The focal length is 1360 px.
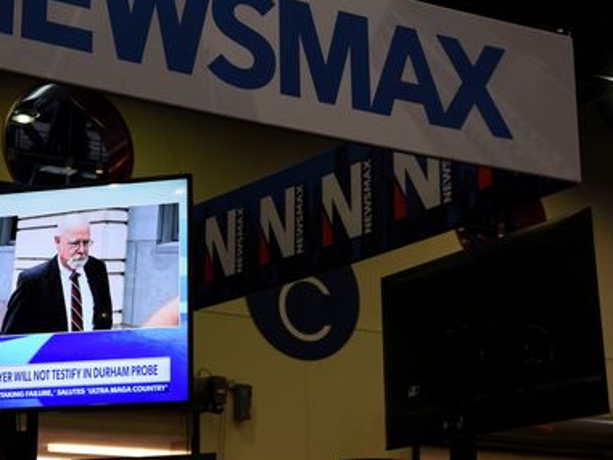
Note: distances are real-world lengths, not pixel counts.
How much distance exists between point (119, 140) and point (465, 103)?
5.68 metres

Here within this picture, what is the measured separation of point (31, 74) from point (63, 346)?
2369mm

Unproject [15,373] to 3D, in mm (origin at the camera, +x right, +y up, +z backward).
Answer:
(-1000, -496, -4633)

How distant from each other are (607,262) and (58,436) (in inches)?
181

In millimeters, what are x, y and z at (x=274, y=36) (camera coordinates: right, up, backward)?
(-65, 395, -2752)

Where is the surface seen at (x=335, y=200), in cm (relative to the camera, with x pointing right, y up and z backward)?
(11, 12, -534)

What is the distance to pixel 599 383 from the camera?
129 inches

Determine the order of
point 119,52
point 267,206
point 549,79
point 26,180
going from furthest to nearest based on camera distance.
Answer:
point 26,180 → point 267,206 → point 549,79 → point 119,52

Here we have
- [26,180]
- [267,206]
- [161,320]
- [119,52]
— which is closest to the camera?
[119,52]

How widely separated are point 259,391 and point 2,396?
4008 millimetres

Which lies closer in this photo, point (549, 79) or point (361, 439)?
point (549, 79)

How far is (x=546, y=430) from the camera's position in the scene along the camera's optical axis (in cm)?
950

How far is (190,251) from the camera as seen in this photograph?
4.72m

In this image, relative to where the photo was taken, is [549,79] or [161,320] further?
[161,320]

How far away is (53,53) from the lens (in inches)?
97.1

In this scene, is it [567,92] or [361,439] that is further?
[361,439]

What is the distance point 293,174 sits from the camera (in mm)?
5571

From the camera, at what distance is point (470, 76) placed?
9.81 feet

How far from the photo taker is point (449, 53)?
2.97 m

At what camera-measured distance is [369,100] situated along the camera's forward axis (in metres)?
2.83

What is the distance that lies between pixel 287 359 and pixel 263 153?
1406 millimetres

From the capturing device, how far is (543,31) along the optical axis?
3147 millimetres

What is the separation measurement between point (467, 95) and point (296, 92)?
436 mm
